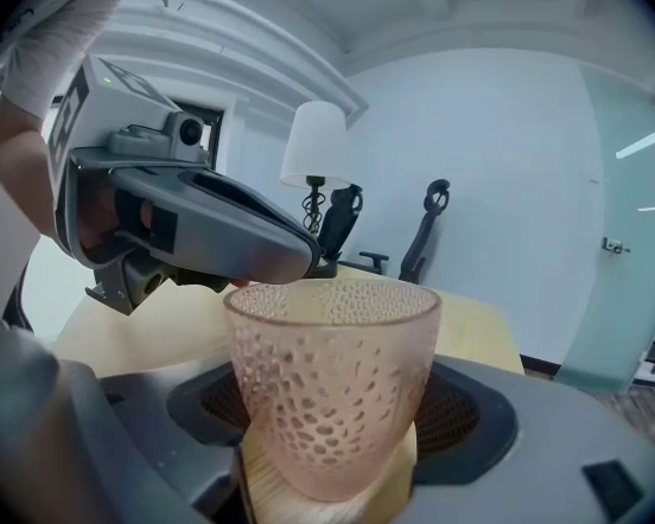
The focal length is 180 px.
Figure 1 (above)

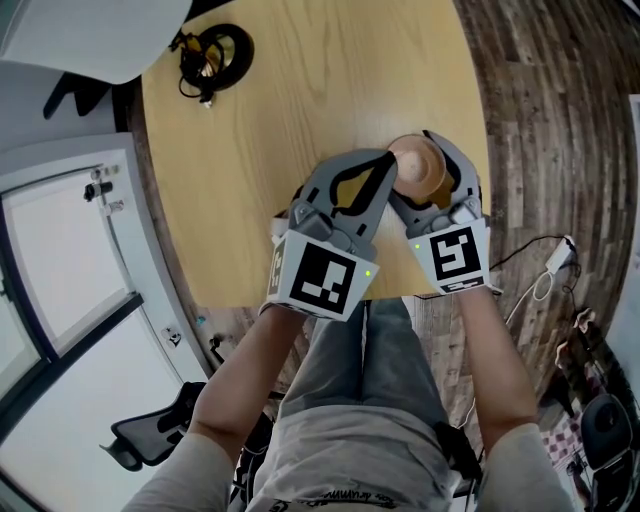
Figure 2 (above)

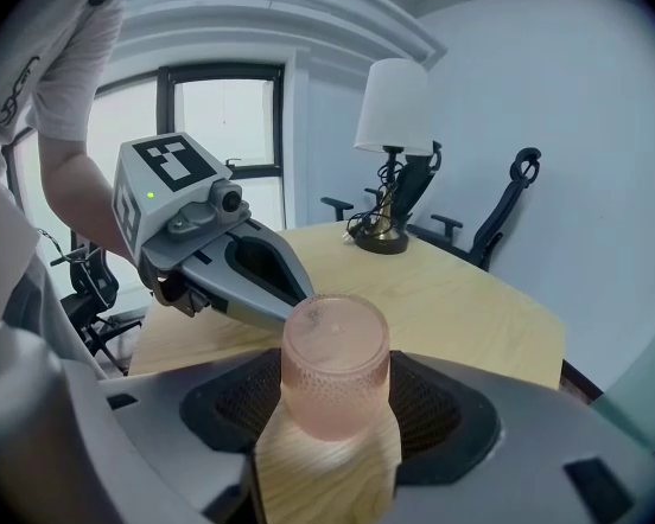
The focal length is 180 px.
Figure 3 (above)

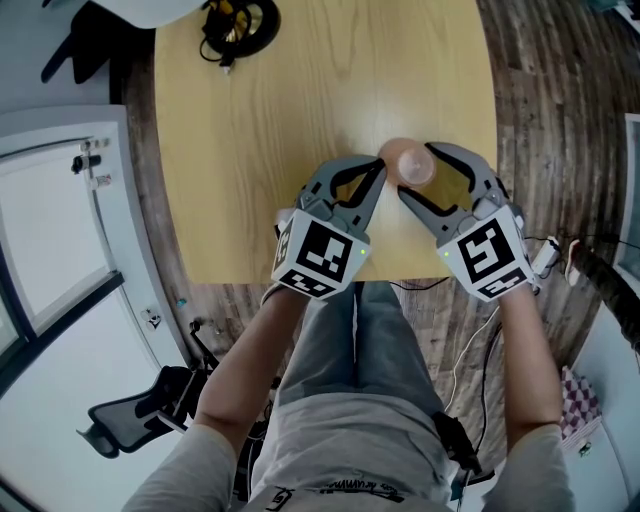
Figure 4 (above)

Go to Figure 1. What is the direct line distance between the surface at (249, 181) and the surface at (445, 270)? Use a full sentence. The surface at (249, 181) and the surface at (445, 270) sit about 1592 mm from each other.
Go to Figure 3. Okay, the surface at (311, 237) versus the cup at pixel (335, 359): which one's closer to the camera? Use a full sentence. The surface at (311, 237) and the cup at pixel (335, 359) differ in depth, and the closer of them is the cup at pixel (335, 359).
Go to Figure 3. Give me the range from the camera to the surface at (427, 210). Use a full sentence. The surface at (427, 210) sits 1333 mm from the camera.
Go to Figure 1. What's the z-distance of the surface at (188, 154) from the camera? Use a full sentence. The surface at (188, 154) sits 95 mm from the camera.
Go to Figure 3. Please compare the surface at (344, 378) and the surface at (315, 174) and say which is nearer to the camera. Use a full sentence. Looking at the surface at (344, 378) and the surface at (315, 174), what sits nearer the lens is the surface at (344, 378).
